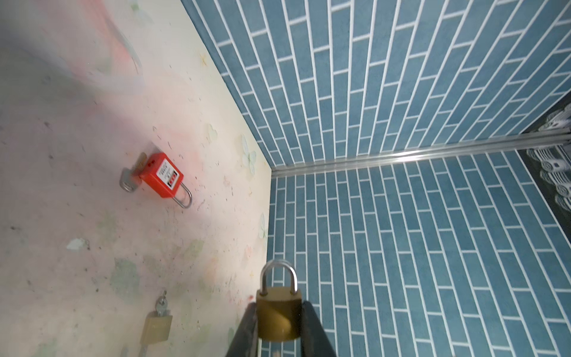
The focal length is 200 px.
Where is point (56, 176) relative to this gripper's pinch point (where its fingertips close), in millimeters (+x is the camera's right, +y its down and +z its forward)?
(-194, -67, 82)

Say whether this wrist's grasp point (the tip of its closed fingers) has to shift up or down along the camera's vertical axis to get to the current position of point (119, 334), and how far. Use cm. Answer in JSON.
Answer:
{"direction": "down", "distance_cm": 8.8}

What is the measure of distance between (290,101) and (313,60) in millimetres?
120

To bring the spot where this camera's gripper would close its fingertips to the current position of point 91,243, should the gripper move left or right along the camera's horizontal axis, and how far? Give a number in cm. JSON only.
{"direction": "left", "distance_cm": 18.3}

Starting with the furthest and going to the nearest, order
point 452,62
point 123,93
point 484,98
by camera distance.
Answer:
point 484,98, point 452,62, point 123,93

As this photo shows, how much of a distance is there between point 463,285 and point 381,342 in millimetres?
274

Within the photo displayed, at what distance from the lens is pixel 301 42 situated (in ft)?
1.420

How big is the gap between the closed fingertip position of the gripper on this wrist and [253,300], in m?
0.513

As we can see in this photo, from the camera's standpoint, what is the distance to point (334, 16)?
15.39 inches

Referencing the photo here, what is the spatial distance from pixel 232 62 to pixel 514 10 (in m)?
0.555

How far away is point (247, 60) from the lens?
473 millimetres

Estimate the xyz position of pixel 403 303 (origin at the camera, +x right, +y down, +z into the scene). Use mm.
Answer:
(365, 293, 581)

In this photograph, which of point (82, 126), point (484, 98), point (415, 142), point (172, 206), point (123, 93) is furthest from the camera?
point (415, 142)

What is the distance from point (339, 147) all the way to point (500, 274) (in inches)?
22.06

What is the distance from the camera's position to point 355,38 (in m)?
0.422

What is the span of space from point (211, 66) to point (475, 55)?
1.899 ft

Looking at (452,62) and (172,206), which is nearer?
(172,206)

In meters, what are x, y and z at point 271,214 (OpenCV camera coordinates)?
(-0.024, 0.074, 0.812)

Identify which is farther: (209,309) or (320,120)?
(320,120)

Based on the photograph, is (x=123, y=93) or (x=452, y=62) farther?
(x=452, y=62)

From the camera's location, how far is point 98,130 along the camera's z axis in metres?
0.212

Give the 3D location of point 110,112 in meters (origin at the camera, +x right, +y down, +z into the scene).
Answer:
(-0.188, -0.088, 0.225)

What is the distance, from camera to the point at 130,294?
0.230 meters

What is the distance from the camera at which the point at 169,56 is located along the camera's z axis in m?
0.318

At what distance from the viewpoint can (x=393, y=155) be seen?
742 millimetres

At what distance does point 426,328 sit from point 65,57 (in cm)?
84.3

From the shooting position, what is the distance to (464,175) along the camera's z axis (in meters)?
0.667
